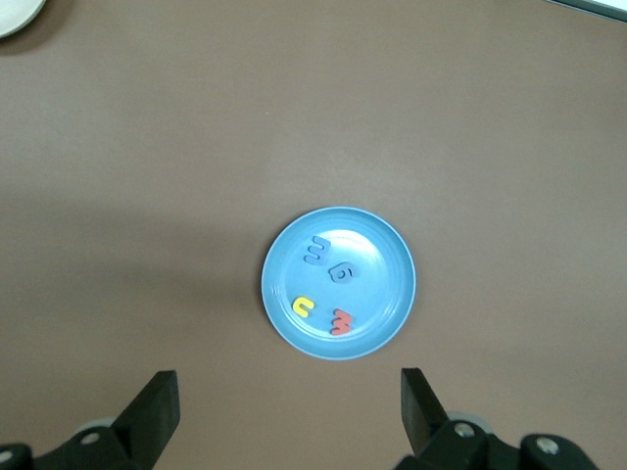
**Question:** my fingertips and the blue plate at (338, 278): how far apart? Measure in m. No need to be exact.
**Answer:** ~0.34 metres

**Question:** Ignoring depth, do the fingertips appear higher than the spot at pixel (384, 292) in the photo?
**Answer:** no

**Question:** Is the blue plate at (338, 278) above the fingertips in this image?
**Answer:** yes

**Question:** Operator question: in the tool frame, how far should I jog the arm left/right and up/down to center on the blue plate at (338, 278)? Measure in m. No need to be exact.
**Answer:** right: 0.04 metres, then down: 0.03 metres

